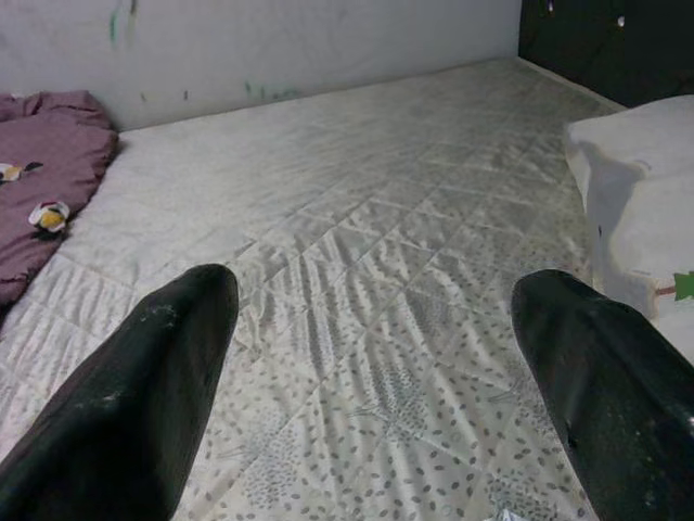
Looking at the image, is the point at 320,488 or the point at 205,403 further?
the point at 320,488

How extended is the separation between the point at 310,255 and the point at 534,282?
2.010 ft

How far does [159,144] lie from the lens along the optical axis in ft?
3.748

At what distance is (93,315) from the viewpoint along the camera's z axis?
0.664 meters

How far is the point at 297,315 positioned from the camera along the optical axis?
0.602m

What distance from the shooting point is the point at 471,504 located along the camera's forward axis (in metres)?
0.390

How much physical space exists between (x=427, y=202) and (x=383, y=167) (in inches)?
6.41

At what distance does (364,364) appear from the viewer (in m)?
0.523

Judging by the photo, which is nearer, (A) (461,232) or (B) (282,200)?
(A) (461,232)

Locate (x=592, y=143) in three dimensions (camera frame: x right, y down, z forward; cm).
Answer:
(36.7, -17.8, 66.5)

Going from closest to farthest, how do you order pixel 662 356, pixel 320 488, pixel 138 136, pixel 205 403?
1. pixel 662 356
2. pixel 205 403
3. pixel 320 488
4. pixel 138 136

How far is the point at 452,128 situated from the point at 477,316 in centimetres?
57.2

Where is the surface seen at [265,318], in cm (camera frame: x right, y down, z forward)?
(-11.5, 7.8, 60.5)

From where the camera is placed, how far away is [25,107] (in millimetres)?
1152

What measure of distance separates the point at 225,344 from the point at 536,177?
0.801 m

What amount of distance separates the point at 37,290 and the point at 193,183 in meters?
0.354

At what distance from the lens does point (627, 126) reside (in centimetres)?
63.8

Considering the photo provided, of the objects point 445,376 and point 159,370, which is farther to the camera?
point 445,376

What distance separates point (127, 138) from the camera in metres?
1.206

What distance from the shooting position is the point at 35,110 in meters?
1.158

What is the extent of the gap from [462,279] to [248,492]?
1.219ft

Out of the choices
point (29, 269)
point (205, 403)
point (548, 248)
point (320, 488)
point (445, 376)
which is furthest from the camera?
point (29, 269)

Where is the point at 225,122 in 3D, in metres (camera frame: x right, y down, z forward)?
(-0.341, -0.381, 1.210)
